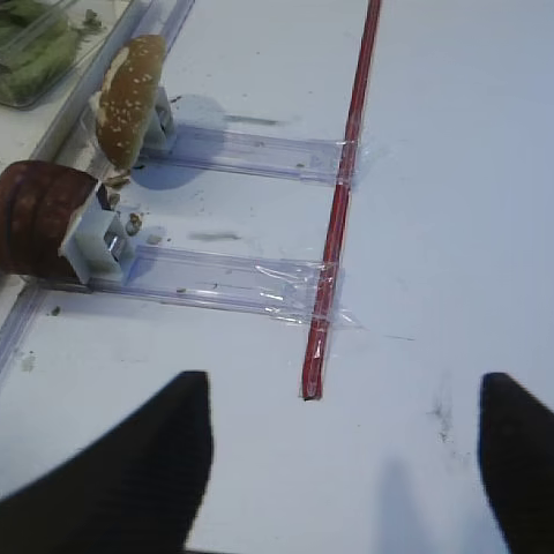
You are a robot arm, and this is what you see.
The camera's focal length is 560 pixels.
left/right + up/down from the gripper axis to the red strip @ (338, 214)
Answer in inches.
left 0.1 in, down 1.4 in

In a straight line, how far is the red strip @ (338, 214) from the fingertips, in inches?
10.3 in

